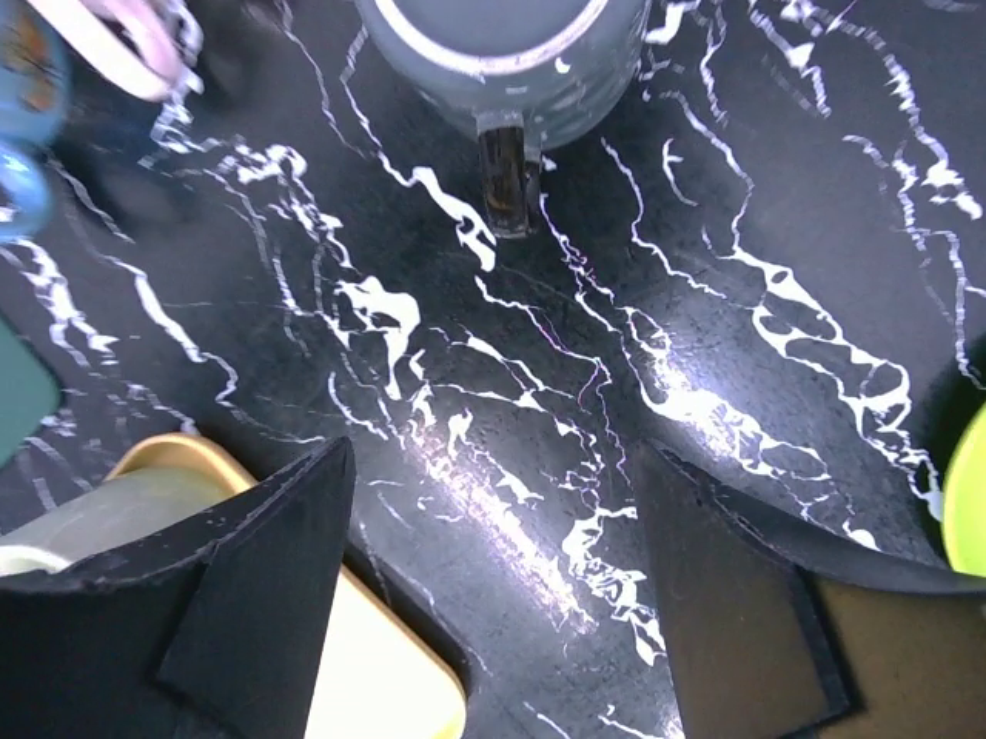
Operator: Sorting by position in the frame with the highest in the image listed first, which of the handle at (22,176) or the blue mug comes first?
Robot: the blue mug
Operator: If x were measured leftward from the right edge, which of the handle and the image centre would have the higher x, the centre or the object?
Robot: the object
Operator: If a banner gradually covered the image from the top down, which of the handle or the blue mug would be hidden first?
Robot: the blue mug
